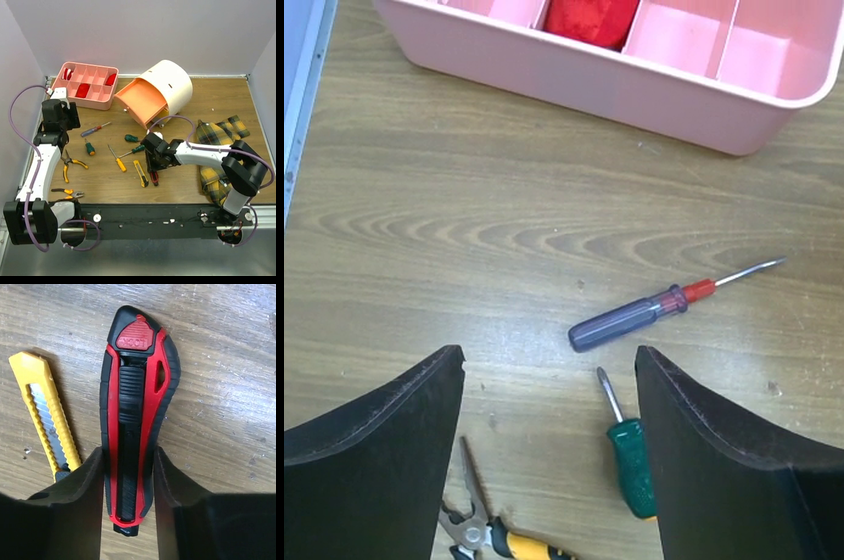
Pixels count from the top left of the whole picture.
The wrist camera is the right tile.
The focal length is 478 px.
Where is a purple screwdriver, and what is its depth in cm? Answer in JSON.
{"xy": [625, 319], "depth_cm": 31.6}
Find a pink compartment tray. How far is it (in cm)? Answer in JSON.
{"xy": [662, 98], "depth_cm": 30.2}
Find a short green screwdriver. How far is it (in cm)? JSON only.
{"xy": [631, 463], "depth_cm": 29.1}
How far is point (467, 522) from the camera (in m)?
0.30
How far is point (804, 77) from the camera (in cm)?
31.4
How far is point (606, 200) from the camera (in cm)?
34.9
